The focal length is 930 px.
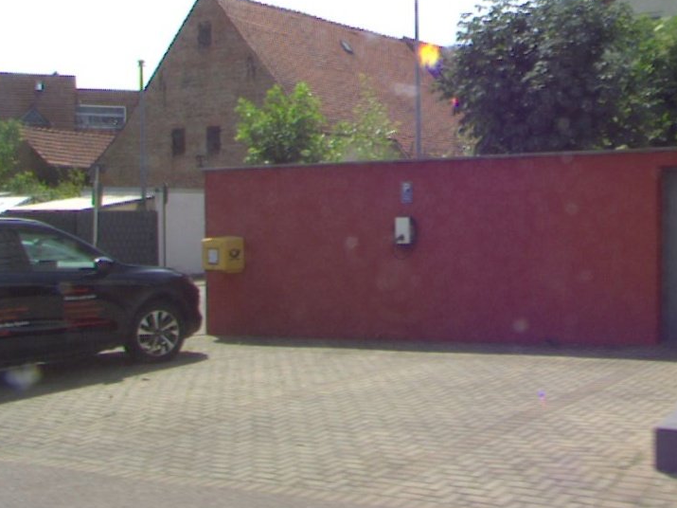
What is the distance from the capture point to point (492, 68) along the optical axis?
1361cm

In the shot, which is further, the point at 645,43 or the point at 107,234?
the point at 107,234

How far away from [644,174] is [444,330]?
321cm

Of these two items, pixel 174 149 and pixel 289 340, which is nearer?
pixel 289 340

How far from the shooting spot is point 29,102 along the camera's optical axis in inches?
3275

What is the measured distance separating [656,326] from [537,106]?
4.44 metres

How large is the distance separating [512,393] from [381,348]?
3.47m

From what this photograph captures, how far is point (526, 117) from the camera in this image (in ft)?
45.0

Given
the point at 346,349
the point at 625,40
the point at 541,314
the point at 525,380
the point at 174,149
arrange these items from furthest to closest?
the point at 174,149, the point at 625,40, the point at 346,349, the point at 541,314, the point at 525,380

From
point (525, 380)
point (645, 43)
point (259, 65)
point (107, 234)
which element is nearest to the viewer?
point (525, 380)

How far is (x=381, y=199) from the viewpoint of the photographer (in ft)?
40.0

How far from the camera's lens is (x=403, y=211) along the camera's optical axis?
11959mm

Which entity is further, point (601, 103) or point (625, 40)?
point (625, 40)

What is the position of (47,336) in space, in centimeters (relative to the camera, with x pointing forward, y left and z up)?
(1008, 289, -80)

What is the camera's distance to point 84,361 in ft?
37.7

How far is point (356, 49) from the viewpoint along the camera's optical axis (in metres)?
41.6

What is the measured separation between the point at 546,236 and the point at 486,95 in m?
3.69

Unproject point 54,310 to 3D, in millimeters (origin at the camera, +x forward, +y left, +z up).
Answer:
(10029, 2818, -547)

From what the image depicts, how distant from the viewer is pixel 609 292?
1019 cm

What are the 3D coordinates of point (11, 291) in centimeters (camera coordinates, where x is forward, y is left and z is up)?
(979, 314, -35)

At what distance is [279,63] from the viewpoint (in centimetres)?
3563

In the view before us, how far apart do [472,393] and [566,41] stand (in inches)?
271

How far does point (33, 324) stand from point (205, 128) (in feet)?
89.9
